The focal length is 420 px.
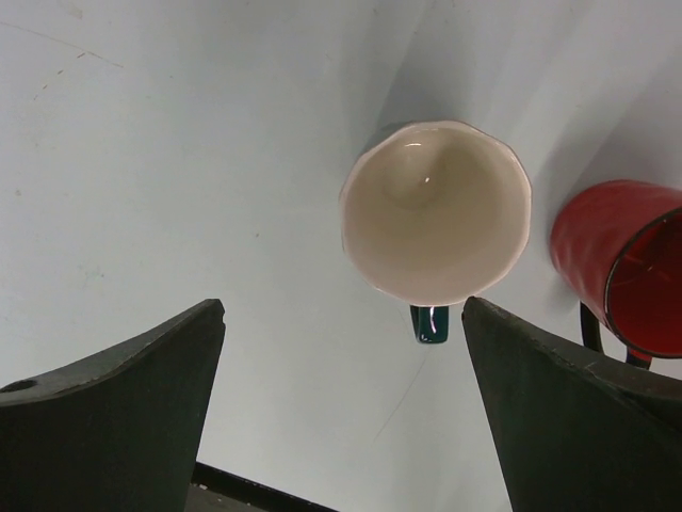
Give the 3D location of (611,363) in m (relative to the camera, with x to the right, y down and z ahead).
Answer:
(0.056, 0.022, 0.086)

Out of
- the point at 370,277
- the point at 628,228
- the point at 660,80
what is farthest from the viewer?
the point at 660,80

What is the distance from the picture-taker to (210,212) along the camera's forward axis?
0.301 metres

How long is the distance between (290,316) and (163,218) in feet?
0.392

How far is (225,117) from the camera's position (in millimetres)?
277

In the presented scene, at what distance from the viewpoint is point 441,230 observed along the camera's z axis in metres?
0.239

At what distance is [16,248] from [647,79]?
0.459 metres

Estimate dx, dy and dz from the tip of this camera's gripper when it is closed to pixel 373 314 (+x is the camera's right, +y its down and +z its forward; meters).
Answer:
(0.023, 0.026, 0.173)

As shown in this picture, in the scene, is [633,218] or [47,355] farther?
[47,355]

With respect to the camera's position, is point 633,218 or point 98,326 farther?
point 98,326

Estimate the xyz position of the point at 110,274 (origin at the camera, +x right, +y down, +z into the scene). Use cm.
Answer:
(-18.4, 1.2, 32.3)

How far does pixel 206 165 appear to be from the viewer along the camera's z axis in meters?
0.289

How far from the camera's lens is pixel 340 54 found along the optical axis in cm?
26.0

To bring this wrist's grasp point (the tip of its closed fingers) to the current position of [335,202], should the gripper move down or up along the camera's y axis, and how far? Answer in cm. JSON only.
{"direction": "up", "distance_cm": 5.7}

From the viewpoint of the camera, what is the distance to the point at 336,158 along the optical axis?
283mm

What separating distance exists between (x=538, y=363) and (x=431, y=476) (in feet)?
1.107

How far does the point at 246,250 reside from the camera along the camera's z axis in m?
0.310

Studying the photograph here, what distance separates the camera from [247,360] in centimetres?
34.4

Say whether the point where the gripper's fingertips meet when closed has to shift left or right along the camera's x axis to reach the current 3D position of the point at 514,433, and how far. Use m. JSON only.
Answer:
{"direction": "right", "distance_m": 0.045}

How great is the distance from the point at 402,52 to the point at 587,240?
0.521 feet

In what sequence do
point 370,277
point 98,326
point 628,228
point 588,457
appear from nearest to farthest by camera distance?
point 588,457, point 370,277, point 628,228, point 98,326

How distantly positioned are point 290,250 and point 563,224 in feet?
0.621

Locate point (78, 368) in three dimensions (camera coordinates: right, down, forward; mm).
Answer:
(-56, 23, 87)

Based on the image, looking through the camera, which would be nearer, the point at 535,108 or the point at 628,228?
the point at 628,228

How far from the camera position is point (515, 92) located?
0.859 ft

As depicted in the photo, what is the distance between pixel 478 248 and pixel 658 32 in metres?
0.183

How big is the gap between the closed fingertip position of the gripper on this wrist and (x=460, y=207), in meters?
0.125
